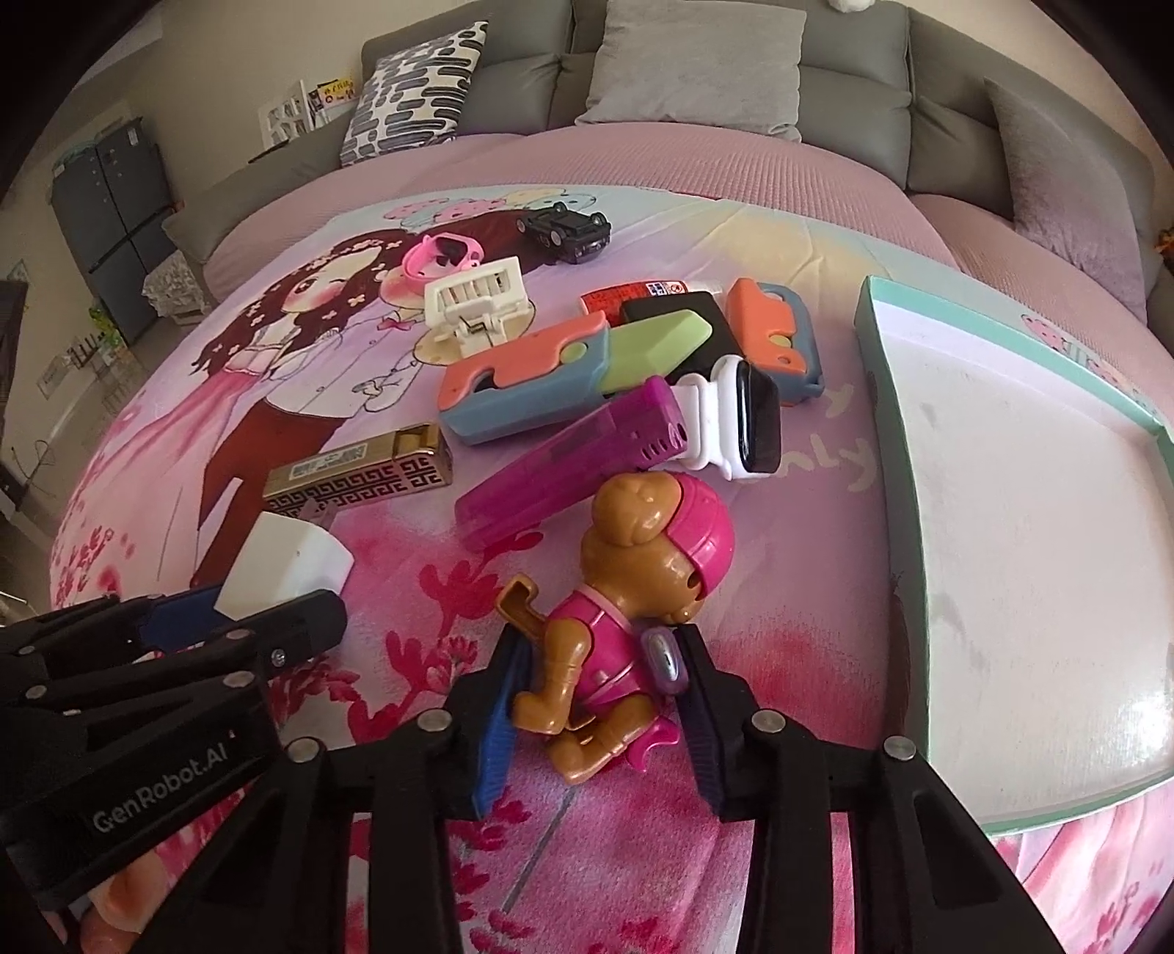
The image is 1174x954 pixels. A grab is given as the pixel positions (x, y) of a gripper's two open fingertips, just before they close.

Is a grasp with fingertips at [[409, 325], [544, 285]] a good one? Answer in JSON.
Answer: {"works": true}

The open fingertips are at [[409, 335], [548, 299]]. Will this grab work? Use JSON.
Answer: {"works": true}

